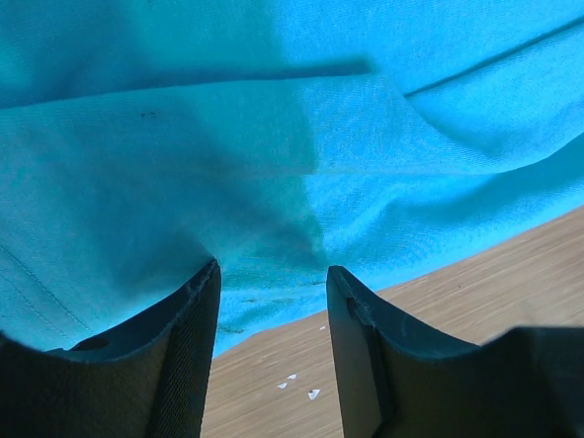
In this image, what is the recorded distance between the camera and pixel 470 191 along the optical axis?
17.1 centimetres

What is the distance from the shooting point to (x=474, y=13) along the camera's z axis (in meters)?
0.12

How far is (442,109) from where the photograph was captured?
137mm

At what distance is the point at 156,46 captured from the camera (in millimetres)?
94

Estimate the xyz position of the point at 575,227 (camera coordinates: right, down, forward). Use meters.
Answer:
(0.188, 0.006, 0.257)

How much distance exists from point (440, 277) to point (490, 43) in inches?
5.51

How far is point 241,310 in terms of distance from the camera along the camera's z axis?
0.556 feet

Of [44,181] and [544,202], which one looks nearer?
[44,181]

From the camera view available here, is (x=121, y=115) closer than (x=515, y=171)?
Yes

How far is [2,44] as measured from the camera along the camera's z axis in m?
0.08

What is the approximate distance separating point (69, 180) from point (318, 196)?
8.1 cm

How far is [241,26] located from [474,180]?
0.394 ft

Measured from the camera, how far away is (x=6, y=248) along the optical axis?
11.2 cm

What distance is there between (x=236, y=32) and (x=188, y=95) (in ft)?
0.07

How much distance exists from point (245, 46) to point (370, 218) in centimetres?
8.6

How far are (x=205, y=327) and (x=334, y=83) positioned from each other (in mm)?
82

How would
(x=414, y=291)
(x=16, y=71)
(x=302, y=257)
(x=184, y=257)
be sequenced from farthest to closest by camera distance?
1. (x=414, y=291)
2. (x=302, y=257)
3. (x=184, y=257)
4. (x=16, y=71)

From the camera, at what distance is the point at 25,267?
117 millimetres

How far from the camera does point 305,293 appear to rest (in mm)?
174

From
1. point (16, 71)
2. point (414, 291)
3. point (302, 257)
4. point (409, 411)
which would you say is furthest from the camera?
point (414, 291)

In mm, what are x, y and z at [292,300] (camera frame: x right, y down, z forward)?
(0, 37, 176)

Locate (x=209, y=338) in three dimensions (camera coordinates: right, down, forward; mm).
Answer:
(-27, 39, 125)

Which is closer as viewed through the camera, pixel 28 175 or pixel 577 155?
pixel 28 175
